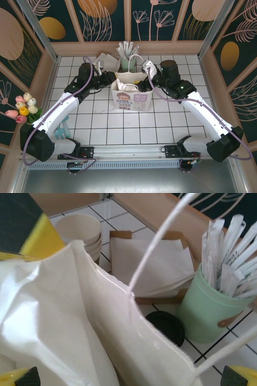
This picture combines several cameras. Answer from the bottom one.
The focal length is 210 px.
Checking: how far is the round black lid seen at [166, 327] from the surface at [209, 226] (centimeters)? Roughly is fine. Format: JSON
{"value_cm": 21}
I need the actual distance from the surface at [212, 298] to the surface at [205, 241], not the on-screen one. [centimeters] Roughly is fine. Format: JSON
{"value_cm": 9}
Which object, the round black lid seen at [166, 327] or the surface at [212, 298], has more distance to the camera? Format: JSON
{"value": "round black lid seen at [166, 327]"}
